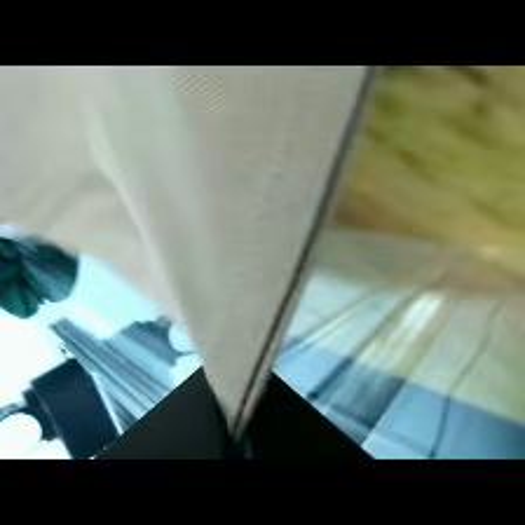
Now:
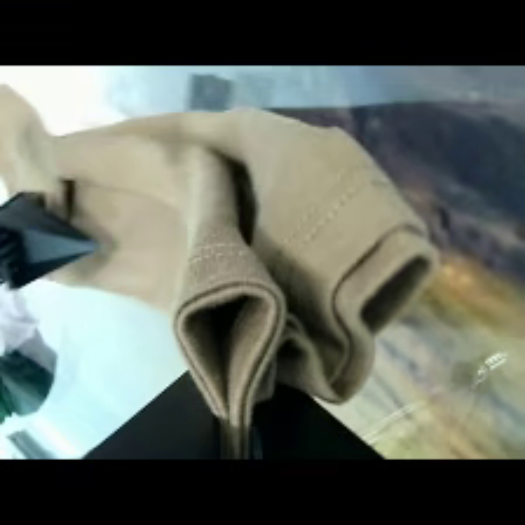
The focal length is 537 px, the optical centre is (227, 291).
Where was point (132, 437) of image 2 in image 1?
on the gripper
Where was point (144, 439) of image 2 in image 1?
on the gripper
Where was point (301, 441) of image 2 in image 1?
on the gripper
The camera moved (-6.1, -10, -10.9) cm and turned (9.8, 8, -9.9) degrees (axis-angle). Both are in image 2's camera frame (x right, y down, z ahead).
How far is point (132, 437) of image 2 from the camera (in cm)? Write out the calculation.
Match in image 1: it moves with the camera, so can't triangulate
Depth: about 13.2 cm
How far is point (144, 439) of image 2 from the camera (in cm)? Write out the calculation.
Match in image 1: it moves with the camera, so can't triangulate
Depth: about 13.0 cm
